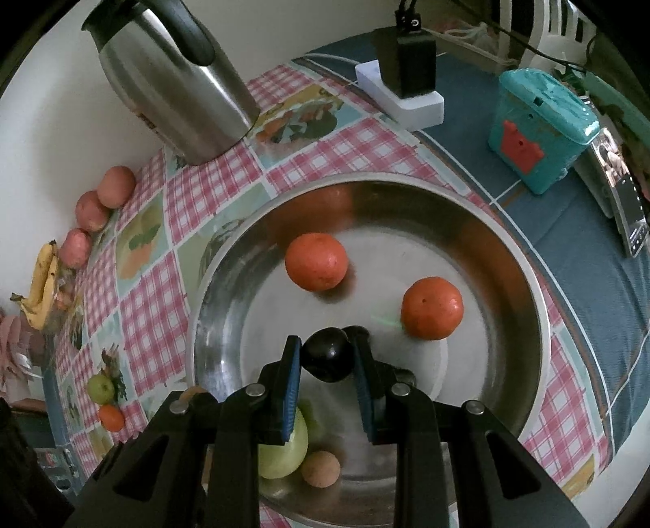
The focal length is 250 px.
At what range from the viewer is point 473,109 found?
18.5 centimetres

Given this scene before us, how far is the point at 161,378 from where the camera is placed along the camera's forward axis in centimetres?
19.3

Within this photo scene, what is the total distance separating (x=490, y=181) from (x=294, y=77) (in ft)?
0.973

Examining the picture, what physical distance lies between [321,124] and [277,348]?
0.216m

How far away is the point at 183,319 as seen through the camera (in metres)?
0.202

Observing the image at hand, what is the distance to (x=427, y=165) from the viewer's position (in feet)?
0.587

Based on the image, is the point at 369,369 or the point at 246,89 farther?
the point at 246,89

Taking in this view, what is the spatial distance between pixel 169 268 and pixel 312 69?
329 mm

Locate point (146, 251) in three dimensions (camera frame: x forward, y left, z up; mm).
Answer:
(244, 214, 34)

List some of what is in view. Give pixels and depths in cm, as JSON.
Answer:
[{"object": "green fruit", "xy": [284, 451], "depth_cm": 12.0}, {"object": "bowl", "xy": [528, 309], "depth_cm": 10.7}, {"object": "brown fruit", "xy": [320, 467], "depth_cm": 12.2}]

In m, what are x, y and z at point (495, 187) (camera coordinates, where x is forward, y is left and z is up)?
(0.159, -0.140, 0.075)

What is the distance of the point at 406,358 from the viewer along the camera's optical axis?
0.483 feet

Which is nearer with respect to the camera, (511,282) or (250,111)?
(511,282)

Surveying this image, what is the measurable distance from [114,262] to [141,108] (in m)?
0.217

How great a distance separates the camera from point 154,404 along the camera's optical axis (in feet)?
0.615

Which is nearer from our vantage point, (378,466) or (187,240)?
(378,466)

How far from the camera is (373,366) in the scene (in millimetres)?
93

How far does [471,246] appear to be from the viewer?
0.447ft
